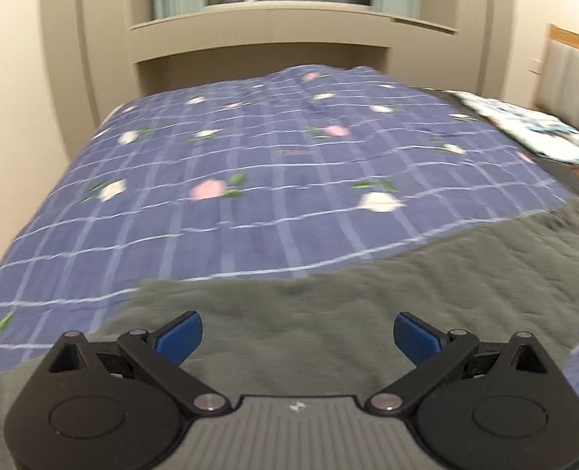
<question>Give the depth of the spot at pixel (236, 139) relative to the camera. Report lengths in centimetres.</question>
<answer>53.0 cm</answer>
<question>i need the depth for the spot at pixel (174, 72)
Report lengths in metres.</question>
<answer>1.487 m</answer>
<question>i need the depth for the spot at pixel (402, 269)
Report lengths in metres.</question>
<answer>0.241 m</answer>
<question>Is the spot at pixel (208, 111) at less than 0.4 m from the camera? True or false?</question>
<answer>false</answer>
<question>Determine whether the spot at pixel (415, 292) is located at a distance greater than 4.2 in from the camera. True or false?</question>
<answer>true</answer>
